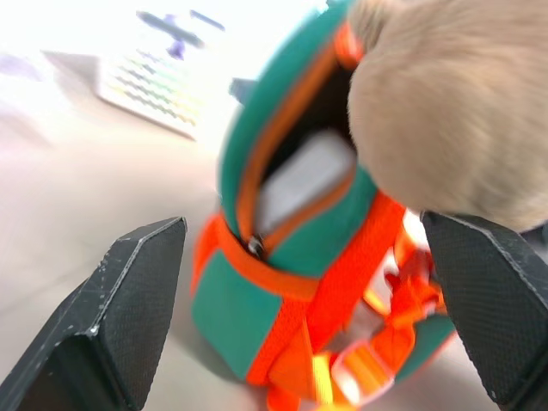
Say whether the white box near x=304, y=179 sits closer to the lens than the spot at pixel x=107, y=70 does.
Yes
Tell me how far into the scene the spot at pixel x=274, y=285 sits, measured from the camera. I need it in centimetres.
Approximately 16.4 centimetres.
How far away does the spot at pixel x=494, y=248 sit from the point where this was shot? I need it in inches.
It's roughly 2.7 inches from the lens.
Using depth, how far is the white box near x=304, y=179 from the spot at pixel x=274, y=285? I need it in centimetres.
Roughly 5.3 centimetres.
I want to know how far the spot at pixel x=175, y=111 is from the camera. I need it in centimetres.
Maybe 48.2 centimetres.
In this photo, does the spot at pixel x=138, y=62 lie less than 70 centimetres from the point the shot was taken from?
Yes
